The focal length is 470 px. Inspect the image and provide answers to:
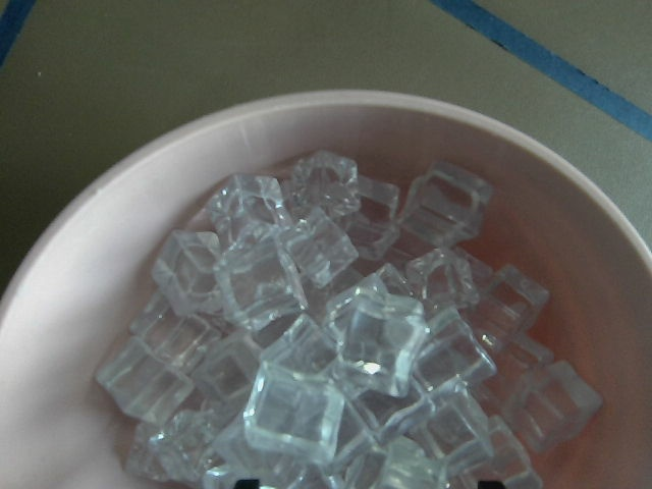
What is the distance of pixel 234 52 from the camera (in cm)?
21.0

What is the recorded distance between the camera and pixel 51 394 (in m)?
0.149

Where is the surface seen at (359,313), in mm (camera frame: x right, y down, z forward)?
(10, 22, 148)

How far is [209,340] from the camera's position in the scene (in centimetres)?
17.2

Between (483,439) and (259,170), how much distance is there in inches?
4.71

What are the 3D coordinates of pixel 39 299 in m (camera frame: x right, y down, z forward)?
(-0.078, 0.015, 0.127)

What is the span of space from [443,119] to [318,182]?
0.177 ft

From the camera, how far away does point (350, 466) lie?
0.158m

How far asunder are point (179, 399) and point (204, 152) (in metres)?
0.096

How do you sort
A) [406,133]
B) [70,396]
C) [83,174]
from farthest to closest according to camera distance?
[83,174]
[70,396]
[406,133]

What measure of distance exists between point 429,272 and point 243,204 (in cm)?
7.0

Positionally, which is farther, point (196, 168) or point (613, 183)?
point (613, 183)

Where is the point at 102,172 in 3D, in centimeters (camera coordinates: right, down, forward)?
(-10.1, -3.2, 21.2)

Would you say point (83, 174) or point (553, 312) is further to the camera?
point (83, 174)

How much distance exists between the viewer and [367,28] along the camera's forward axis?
8.33 inches

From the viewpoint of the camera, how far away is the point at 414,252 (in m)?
0.170

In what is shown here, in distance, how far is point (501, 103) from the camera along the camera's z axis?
0.218m

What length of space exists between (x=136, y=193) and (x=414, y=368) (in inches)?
4.05

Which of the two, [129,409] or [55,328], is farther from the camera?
[129,409]

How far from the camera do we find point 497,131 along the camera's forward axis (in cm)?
12.1

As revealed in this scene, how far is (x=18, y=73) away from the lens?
0.207m

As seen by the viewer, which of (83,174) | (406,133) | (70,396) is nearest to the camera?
(406,133)

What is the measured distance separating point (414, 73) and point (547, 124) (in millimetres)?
67
